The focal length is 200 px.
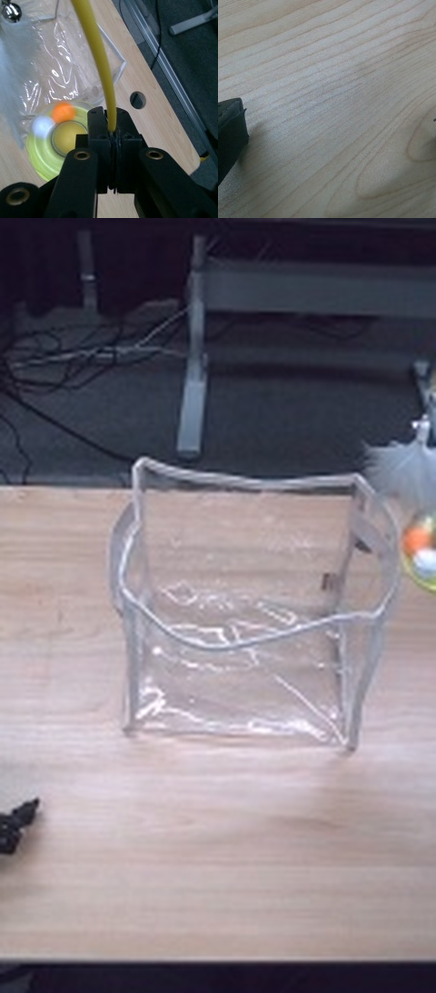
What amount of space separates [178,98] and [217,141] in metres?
0.435

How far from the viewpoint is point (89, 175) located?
6.3 cm

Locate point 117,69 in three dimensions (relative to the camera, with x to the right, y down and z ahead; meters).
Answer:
(0.022, -0.106, 0.537)

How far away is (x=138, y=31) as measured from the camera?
1445 mm

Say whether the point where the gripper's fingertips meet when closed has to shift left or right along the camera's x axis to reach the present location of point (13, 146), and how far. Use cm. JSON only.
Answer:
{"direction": "left", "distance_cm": 20.6}

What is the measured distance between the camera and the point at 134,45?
0.570m

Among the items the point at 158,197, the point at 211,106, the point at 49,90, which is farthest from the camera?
the point at 211,106

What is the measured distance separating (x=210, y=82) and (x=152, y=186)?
1.744 meters

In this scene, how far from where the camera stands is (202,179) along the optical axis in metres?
1.443

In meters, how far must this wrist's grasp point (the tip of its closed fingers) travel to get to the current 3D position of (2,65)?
0.409

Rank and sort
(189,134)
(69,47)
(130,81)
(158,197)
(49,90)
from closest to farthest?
(158,197) → (49,90) → (69,47) → (130,81) → (189,134)

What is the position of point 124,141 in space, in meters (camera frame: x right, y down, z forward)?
(0.006, 0.013, 0.082)

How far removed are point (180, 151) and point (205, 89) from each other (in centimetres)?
118.0

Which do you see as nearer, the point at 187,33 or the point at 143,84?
the point at 143,84

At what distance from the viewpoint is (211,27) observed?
5.622 ft

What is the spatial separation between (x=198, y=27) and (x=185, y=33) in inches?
5.89

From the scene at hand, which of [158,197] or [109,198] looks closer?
[158,197]

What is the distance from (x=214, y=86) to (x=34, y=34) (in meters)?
1.531

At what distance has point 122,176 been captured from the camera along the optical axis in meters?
0.083

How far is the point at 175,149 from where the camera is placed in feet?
1.845

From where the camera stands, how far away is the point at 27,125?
425 millimetres

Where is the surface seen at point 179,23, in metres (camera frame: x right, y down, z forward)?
(0.533, -0.657, 1.560)

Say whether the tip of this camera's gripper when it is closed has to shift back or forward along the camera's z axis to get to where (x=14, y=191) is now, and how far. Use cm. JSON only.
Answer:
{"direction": "back", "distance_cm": 5.8}

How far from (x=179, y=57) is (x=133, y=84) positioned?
114.1cm

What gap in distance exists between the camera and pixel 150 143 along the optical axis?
53.6cm

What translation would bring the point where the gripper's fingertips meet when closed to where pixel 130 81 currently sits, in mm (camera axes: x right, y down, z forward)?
(58, -82, 433)

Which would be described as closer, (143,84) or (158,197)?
(158,197)
